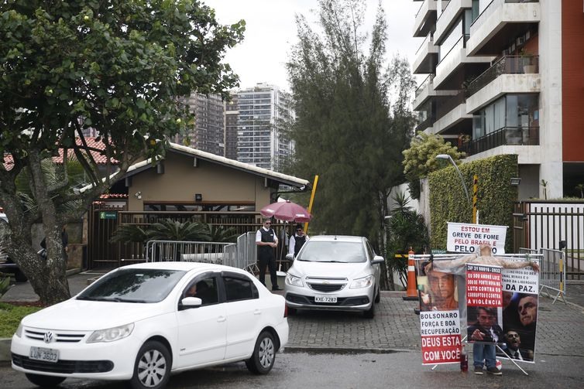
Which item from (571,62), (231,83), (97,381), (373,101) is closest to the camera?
(97,381)

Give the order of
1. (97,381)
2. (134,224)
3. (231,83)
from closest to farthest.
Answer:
1. (97,381)
2. (231,83)
3. (134,224)

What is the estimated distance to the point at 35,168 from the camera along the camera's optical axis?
1370cm

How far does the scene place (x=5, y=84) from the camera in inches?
512

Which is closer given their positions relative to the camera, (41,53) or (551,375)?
(551,375)

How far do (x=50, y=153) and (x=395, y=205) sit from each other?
27173 mm

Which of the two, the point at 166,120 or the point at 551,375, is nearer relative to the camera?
the point at 551,375

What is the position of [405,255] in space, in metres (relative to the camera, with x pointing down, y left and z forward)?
(2.22, -4.12, 26.83)

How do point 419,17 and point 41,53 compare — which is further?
point 419,17

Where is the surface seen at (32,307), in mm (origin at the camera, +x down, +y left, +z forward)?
(1973, 4521, 12891)

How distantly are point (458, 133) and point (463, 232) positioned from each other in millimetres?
39028

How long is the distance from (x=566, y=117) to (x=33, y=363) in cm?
2880

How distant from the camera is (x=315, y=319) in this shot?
15.0m

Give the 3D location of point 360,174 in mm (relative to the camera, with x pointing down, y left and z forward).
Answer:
(-1038, -3535, 38094)

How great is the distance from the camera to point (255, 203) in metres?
25.1

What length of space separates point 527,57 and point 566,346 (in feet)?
78.3

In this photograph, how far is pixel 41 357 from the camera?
7973 mm

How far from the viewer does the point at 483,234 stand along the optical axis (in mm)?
11234

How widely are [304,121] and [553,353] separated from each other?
2867cm

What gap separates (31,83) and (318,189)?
26093 millimetres

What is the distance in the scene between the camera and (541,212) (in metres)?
20.0

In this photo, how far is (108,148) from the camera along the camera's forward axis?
14.5 metres

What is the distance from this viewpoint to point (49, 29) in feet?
41.5
